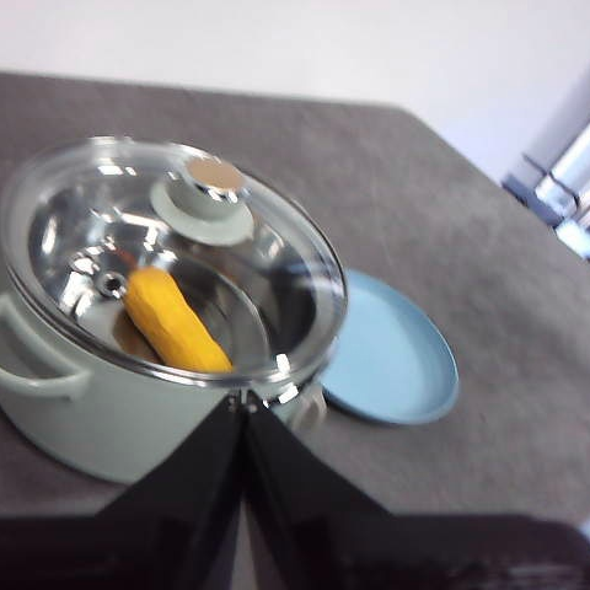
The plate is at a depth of 56cm.
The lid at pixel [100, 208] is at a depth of 41cm.
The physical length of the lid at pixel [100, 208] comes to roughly 24cm.
